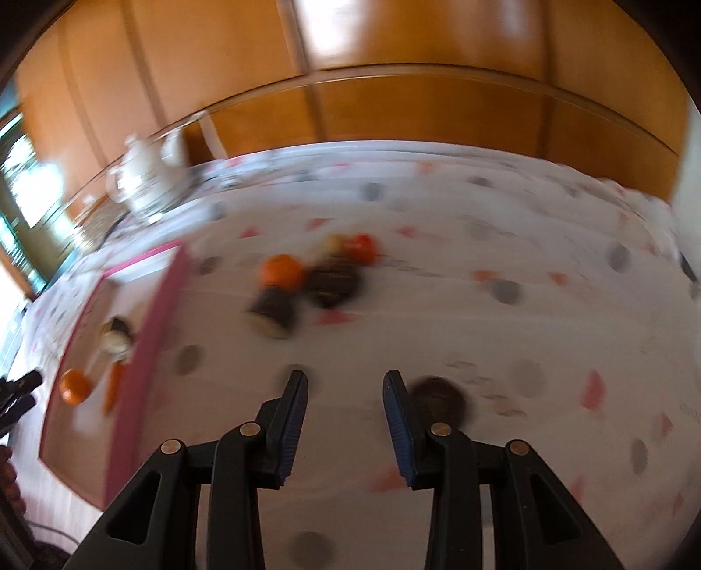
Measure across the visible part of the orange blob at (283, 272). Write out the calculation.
True span ≈ 4.1 cm
Edge pixels: (260, 268), (307, 276)
Apparent span = √((307 − 260)² + (276 − 268)²) = 48 px
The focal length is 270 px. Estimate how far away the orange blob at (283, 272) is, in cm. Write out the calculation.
Depth = focal length × true span / apparent span = 270 × 4.1 / 48 = 23.1 cm
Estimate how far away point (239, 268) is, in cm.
26.7
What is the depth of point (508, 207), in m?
0.25
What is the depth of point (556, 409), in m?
0.13
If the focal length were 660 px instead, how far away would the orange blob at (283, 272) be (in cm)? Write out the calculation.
Depth = focal length × true span / apparent span = 660 × 4.1 / 48 = 56.4 cm
